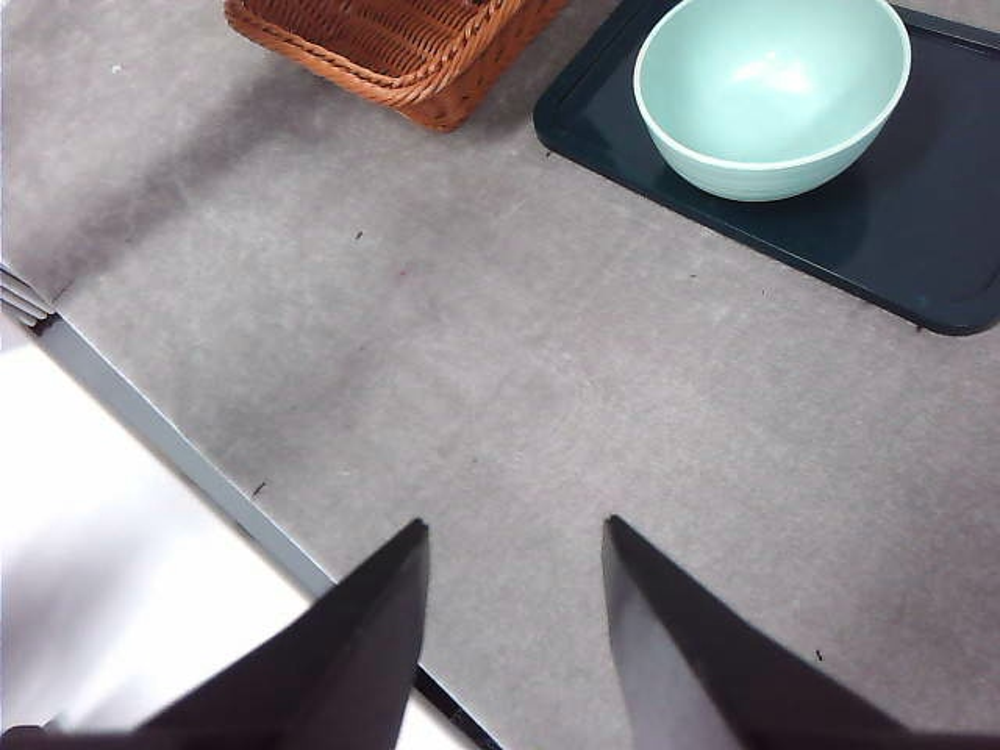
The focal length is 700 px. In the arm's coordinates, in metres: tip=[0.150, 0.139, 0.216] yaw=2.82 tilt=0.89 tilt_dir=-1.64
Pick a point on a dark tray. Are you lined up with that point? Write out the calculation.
Dark tray: at (900, 230)
Spot straight below the gripper: (651, 658)
Gap right in the image ≈ 0.133 m
Gap up in the image ≈ 0.186 m
Image right, in the arm's axes = (cos(yaw), sin(yaw)) = (cos(2.82), sin(2.82)) = (-0.949, 0.316)
Image up, in the arm's axes = (-sin(yaw), cos(yaw)) = (-0.316, -0.949)
Move = gap right * image right + gap up * image up = 0.133 * (-0.949, 0.316) + 0.186 * (-0.316, -0.949) = (-0.185, -0.134) m
Target = tip + move = (0.150, 0.139) + (-0.185, -0.134) = (-0.035, 0.005) m
Distance to move = sqrt((-0.185)^2 + (-0.134)^2) = 0.228 m
Lined up (within 0.02 m)? 0.228 >= 0.02, so no
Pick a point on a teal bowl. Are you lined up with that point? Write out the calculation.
Teal bowl: at (761, 94)
Spot straight below the gripper: (651, 658)
Gap right in the image ≈ 0.083 m
Gap up in the image ≈ 0.279 m
Image right, in the arm's axes = (cos(yaw), sin(yaw)) = (cos(2.82), sin(2.82)) = (-0.949, 0.316)
Image up, in the arm's axes = (-sin(yaw), cos(yaw)) = (-0.316, -0.949)
Move = gap right * image right + gap up * image up = 0.083 * (-0.949, 0.316) + 0.279 * (-0.316, -0.949) = (-0.167, -0.239) m
Target = tip + move = (0.150, 0.139) + (-0.167, -0.239) = (-0.017, -0.100) m
Distance to move = sqrt((-0.167)^2 + (-0.239)^2) = 0.292 m
Lined up (within 0.02 m)? 0.292 >= 0.02, so no
